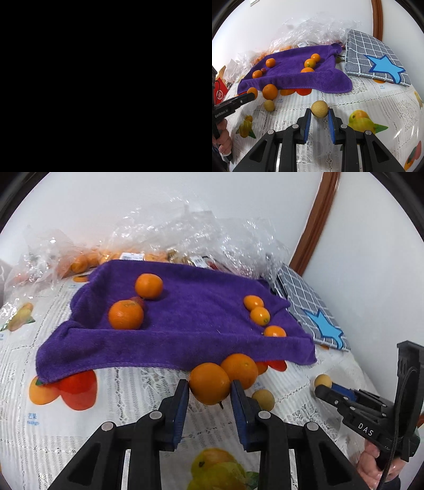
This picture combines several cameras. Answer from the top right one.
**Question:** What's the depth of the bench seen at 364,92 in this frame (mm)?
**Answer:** Approximately 158 mm

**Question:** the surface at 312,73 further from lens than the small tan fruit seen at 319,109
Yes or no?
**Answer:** Yes

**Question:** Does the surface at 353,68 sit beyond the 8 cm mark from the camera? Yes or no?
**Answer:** Yes

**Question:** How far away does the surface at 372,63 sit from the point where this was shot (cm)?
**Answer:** Approximately 20.4 cm

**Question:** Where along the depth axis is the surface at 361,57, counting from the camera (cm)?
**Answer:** Approximately 23.2 cm

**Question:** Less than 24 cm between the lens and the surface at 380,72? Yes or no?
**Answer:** Yes

